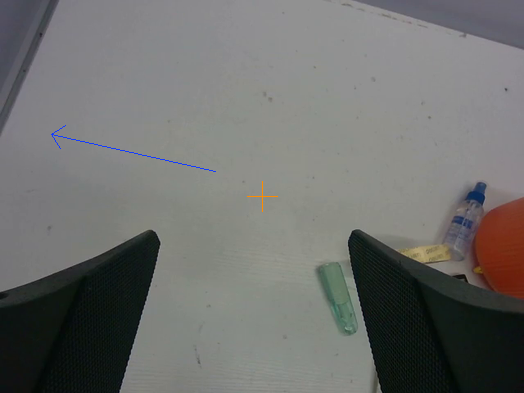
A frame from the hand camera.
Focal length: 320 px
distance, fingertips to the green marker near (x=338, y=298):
26.2 centimeters
